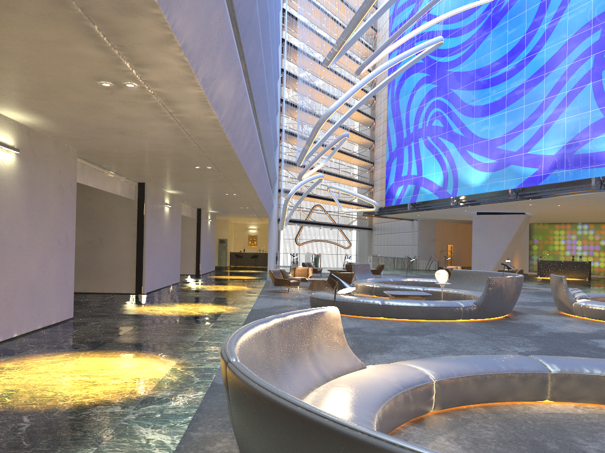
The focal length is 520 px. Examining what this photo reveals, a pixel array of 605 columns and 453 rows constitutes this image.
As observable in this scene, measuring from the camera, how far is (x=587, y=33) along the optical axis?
24.1 meters

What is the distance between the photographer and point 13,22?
4.55 metres

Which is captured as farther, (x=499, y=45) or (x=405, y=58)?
(x=499, y=45)

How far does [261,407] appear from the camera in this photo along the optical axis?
2.05m

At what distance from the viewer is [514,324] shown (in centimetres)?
1115

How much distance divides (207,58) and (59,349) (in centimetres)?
465

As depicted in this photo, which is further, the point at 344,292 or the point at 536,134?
the point at 536,134

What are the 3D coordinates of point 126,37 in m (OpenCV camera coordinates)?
(-1.62, -1.91, 4.83)

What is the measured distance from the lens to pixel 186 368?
658cm

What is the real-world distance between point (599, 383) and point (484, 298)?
637 centimetres

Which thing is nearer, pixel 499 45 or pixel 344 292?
pixel 344 292

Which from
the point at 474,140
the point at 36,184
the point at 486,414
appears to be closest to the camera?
the point at 486,414

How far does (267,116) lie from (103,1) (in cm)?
1619

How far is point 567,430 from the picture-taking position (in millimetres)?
4553

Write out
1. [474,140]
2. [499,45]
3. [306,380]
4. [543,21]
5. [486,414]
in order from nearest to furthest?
[306,380], [486,414], [543,21], [499,45], [474,140]

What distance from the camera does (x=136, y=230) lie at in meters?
16.1

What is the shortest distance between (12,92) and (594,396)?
7609 mm

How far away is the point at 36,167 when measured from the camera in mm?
8942

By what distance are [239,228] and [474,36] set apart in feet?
74.5

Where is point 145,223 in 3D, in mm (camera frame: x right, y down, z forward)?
(-4838, -631, 16089)

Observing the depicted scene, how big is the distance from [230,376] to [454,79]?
34900 millimetres

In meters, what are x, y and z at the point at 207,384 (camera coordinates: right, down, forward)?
(-1.07, 1.57, 5.85)

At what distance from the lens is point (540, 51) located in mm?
26871
